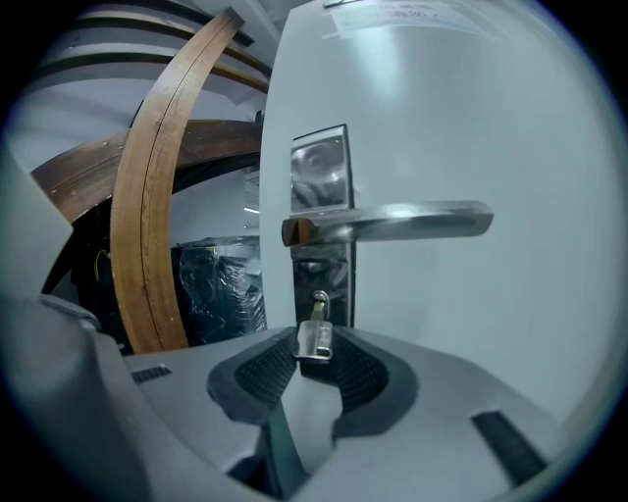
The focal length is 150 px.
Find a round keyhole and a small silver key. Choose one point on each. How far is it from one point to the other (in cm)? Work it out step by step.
Round keyhole: pixel (318, 298), depth ≈ 15.3 cm
Small silver key: pixel (314, 337), depth ≈ 10.1 cm
Gap in the image plane ≈ 1.4 cm
Depth gap = 15.3 − 10.1 = 5.2 cm
Total distance = √(gap in the image plane² + depth gap²) = √(1.4² + 5.2²) = 5.4 cm
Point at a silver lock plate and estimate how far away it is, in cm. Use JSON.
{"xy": [322, 177], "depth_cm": 14.4}
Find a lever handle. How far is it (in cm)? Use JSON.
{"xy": [392, 222], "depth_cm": 7.0}
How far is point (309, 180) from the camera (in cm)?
15.0
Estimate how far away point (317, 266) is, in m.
0.150
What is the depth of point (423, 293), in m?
0.117
